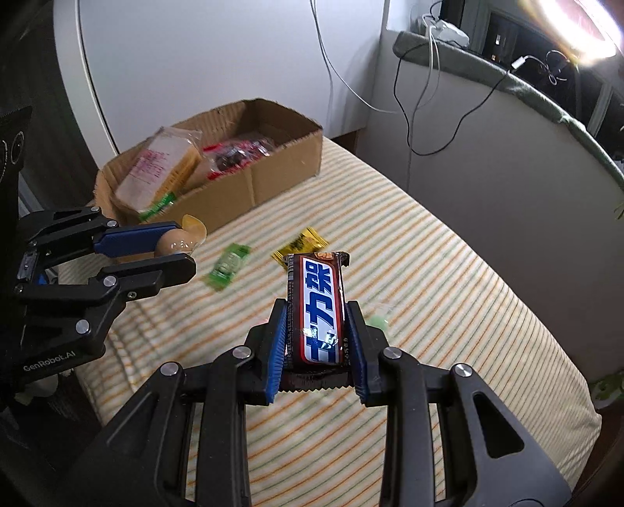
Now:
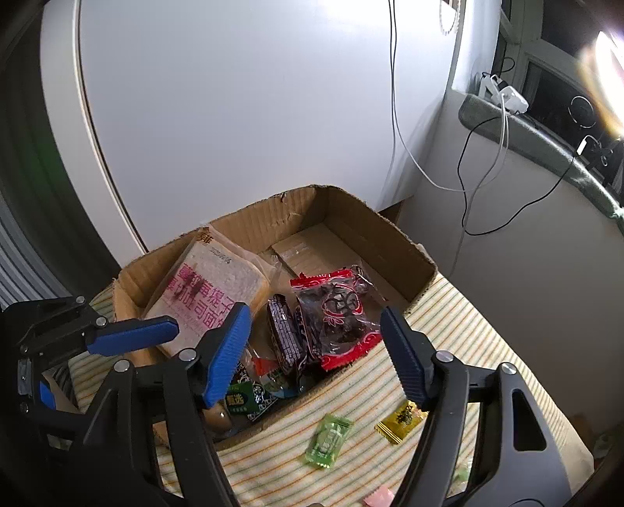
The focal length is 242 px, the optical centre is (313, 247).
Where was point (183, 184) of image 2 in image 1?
[152, 113]
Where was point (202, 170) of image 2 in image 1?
[165, 102]
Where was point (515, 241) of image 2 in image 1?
[462, 155]
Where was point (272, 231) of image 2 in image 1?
[213, 135]
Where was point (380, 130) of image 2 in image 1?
[313, 64]
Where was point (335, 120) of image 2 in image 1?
[267, 59]
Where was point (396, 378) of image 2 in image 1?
[296, 219]
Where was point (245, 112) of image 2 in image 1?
[193, 60]
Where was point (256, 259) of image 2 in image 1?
[187, 133]
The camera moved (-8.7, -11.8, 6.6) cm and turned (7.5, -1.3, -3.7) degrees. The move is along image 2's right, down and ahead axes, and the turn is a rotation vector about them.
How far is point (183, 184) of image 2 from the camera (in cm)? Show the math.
Match in image 1: (152, 113)
Lens distortion: too large to triangulate
Depth by eye ≈ 24.1 cm
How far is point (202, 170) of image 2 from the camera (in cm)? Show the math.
Match in image 1: (165, 102)
Lens distortion: too large to triangulate
Depth by eye ≈ 24.7 cm
